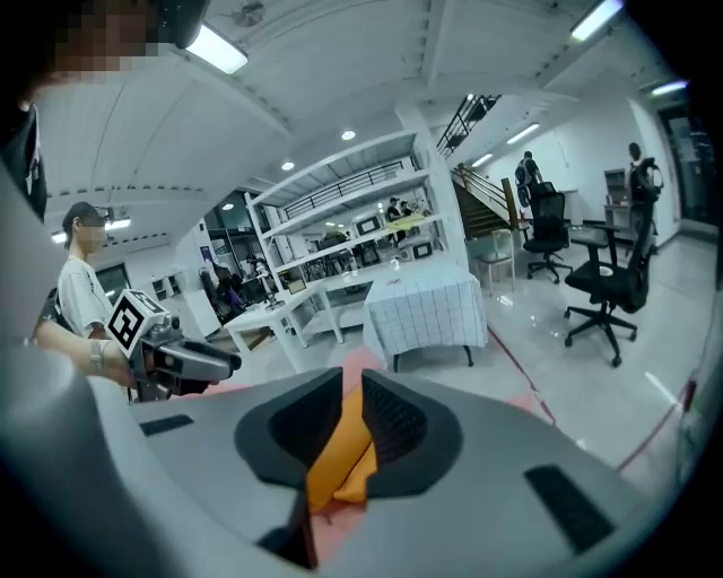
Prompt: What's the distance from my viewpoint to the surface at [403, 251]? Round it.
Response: Somewhere near 1.7 m.

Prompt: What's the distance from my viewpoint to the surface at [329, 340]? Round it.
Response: Somewhere near 2.0 m.

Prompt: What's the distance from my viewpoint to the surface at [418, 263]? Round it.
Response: Somewhere near 1.5 m.

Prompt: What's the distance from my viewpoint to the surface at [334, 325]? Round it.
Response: Somewhere near 1.8 m.

